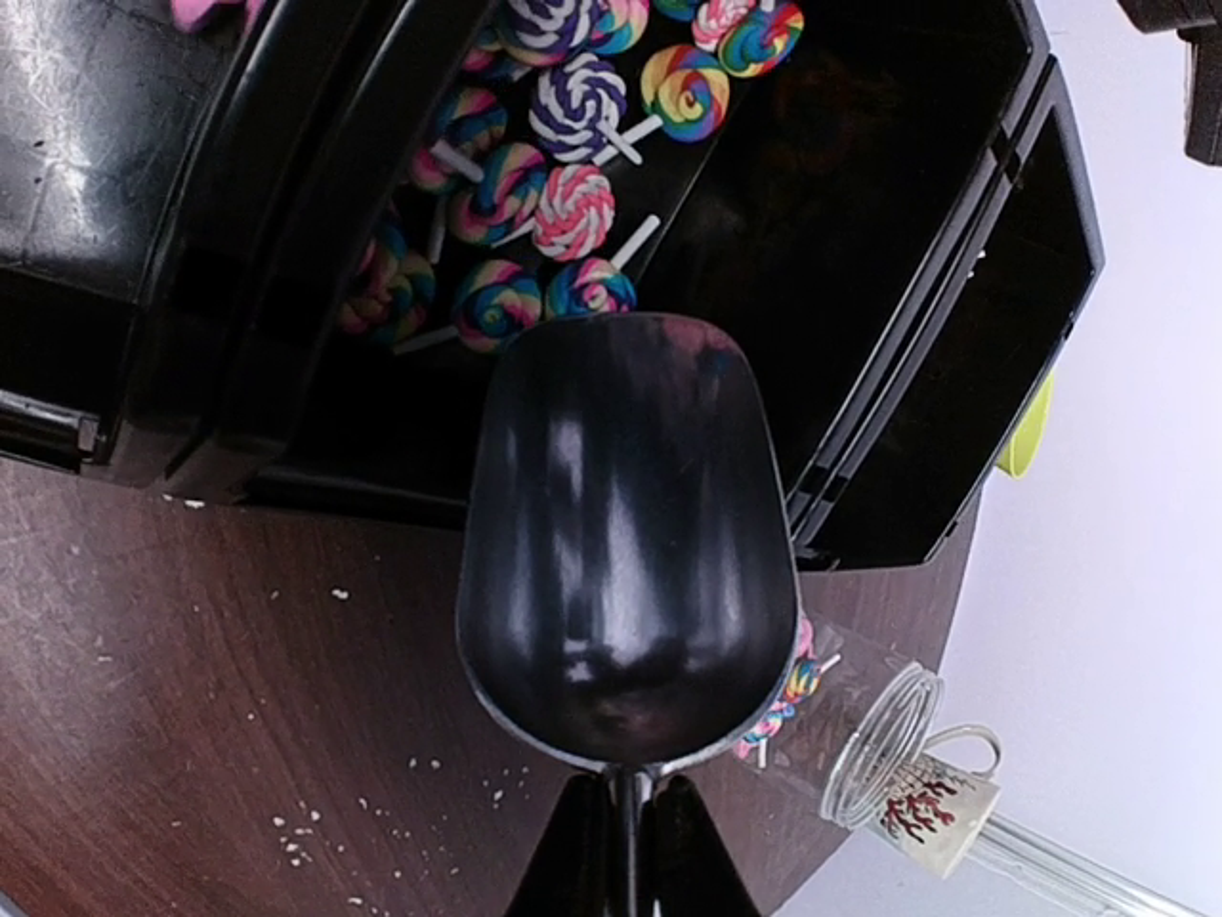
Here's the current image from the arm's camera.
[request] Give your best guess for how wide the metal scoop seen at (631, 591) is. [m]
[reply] 0.05 meters
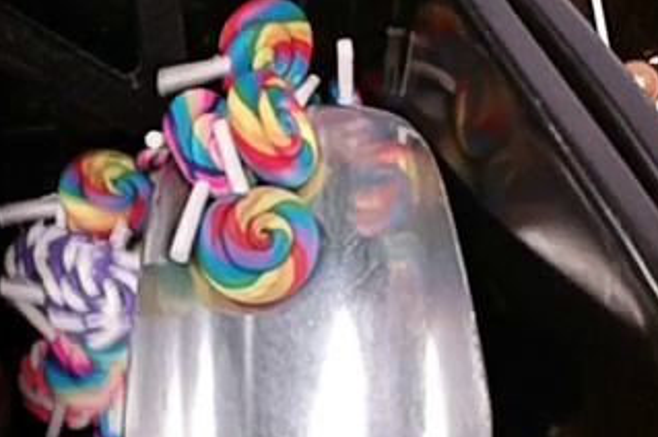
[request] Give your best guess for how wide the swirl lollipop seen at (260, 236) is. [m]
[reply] 0.02 meters
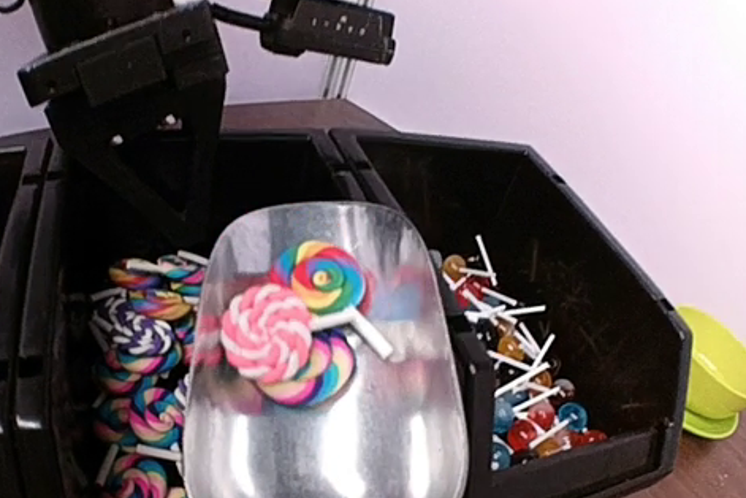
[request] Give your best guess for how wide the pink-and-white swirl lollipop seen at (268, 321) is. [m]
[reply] 0.02 meters
